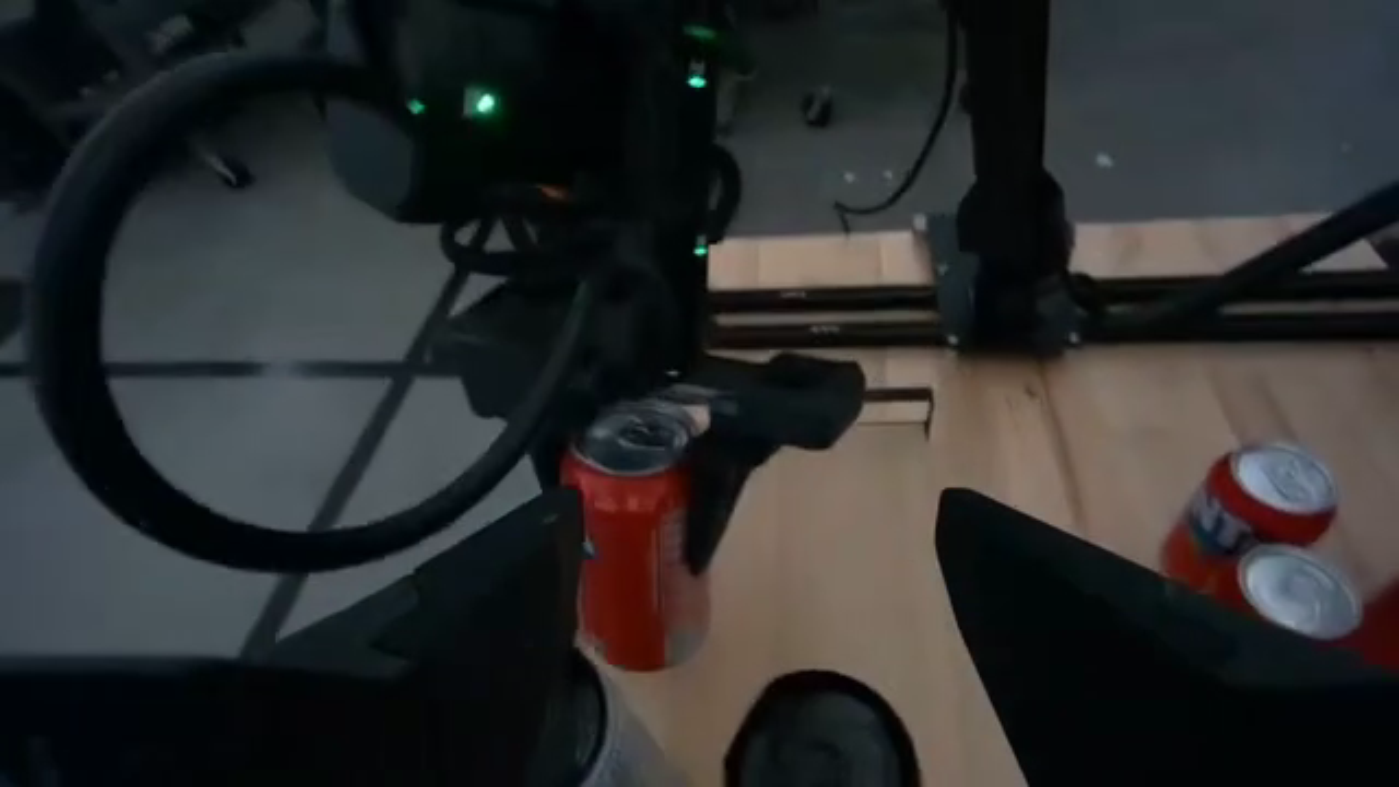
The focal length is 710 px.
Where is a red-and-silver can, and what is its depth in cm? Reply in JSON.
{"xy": [1264, 495], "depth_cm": 41.9}
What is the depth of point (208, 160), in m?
3.06
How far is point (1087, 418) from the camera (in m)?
0.62
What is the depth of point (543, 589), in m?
0.09
